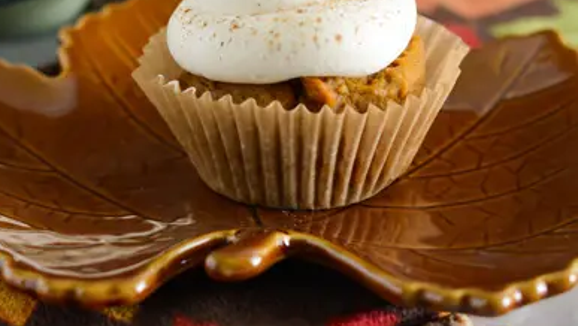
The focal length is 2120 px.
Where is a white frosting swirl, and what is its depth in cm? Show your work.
Pixel: (290, 8)
Edges: (173, 14), (415, 5)
Apparent size = sqrt((415 - 173)**2 + (14 - 5)**2) = 242 px
True size ~ 5.1 cm
Distance = focal length * true size / apparent size = 2120 * 5.1 / 242 = 44.7 cm
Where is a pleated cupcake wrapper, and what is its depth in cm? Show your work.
Pixel: (299, 135)
Edges: (176, 138), (427, 129)
Apparent size = sqrt((427 - 176)**2 + (138 - 129)**2) = 251 px
True size ~ 5.4 cm
Distance = focal length * true size / apparent size = 2120 * 5.4 / 251 = 45.6 cm
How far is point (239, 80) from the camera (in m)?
0.45
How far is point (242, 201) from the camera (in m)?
0.46
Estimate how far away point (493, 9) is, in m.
0.58
